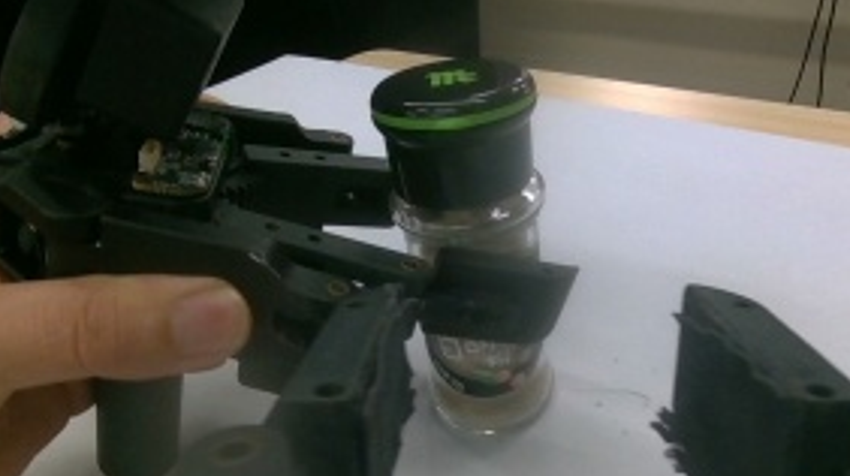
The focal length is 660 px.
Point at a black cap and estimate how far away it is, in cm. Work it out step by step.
Pixel: (450, 106)
Endpoints: (384, 135), (528, 135)
Size in the image = 528 - 384 = 144 px
Real size ≈ 3.4 cm
Distance = focal length × real size / size in the image = 660 × 3.4 / 144 = 15.6 cm
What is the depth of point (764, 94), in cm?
139.9
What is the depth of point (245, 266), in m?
0.13
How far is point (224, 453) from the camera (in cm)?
6.6
